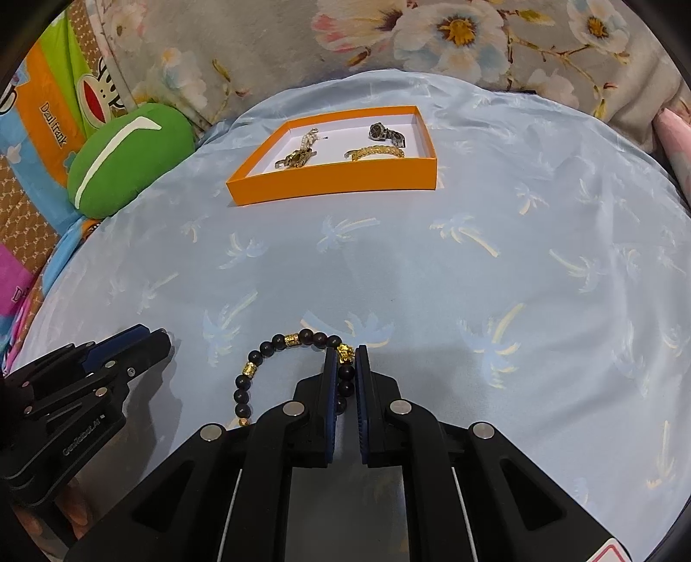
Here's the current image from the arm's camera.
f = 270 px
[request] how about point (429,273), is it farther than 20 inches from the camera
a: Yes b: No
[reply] b
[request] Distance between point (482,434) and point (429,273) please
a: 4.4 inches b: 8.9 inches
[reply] a
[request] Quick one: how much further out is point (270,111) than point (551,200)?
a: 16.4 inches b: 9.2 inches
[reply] b
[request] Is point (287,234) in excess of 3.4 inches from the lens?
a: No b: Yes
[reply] b
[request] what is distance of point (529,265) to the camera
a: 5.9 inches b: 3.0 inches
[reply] a
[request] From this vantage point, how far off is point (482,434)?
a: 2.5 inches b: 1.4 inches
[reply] a
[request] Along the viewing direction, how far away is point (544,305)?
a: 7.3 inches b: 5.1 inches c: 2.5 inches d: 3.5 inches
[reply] b
